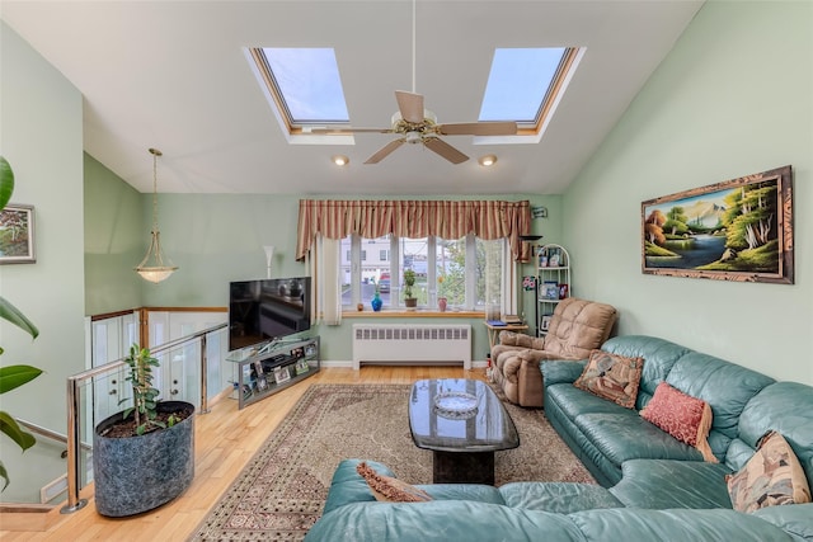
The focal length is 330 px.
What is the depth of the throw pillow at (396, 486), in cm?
122.2
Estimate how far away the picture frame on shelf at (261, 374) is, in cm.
368.5
